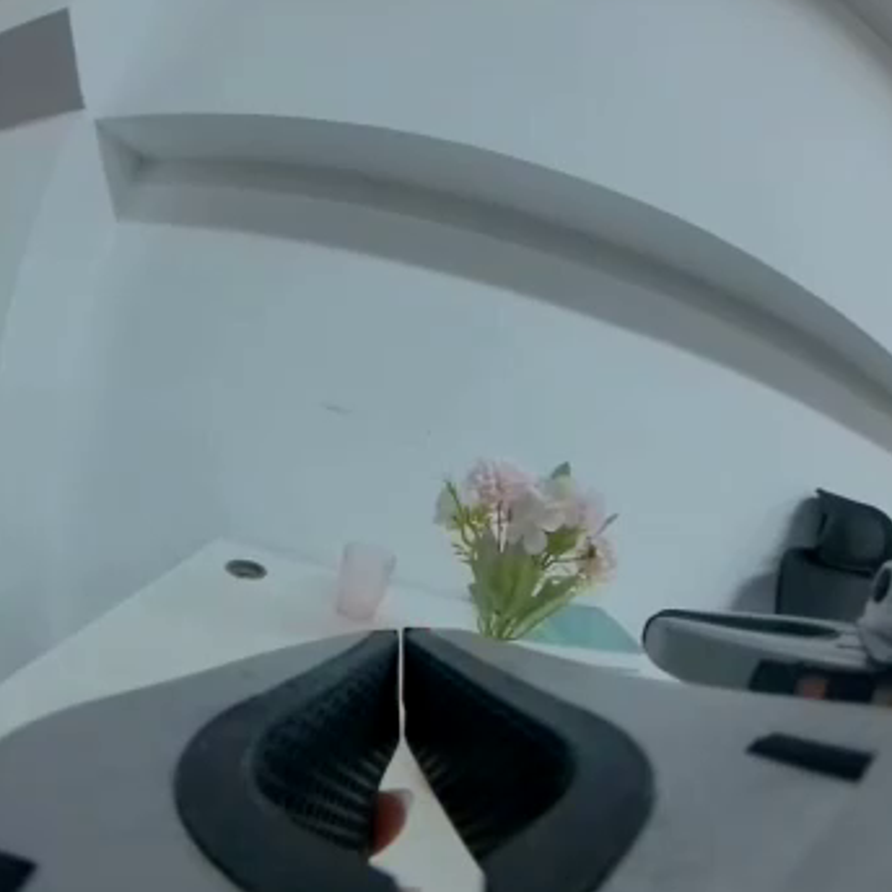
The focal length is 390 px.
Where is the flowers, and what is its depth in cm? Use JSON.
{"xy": [527, 527], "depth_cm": 26.4}
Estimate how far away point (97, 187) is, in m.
0.601
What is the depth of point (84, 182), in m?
0.566
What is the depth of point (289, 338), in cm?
68.1
